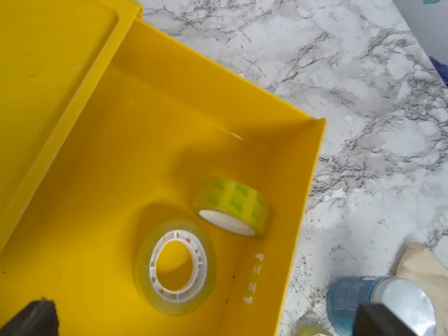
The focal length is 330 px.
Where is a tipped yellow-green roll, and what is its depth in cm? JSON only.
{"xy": [231, 206], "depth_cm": 18.6}
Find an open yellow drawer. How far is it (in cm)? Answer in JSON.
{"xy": [301, 195], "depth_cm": 18.2}
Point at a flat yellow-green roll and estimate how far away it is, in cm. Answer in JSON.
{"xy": [175, 265], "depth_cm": 19.8}
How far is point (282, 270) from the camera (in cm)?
16.6
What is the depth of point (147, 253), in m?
0.187
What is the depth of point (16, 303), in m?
0.175
